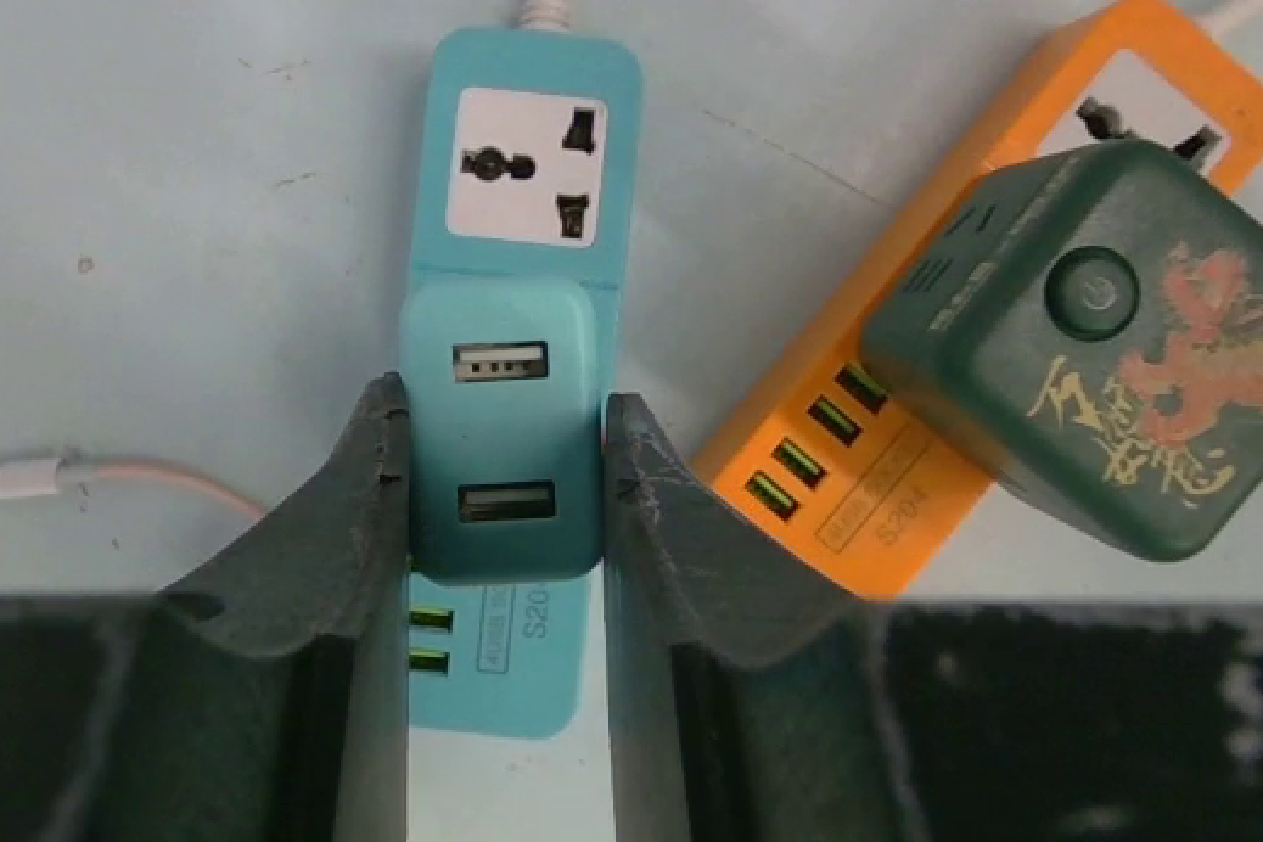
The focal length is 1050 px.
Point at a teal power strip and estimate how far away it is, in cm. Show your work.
Pixel: (534, 113)
Edge pixels: (472, 731), (540, 33)
Size in pixels = √((540 − 472)² + (731 − 33)²) = 701 px
True size ≈ 15.7 cm
Distance = focal length × true size ÷ size in pixels = 1050 × 15.7 ÷ 701 = 23.5 cm
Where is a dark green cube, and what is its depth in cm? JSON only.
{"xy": [1108, 337], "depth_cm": 17.2}
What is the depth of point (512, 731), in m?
0.23
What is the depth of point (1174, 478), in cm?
17.3
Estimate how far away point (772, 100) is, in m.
0.27
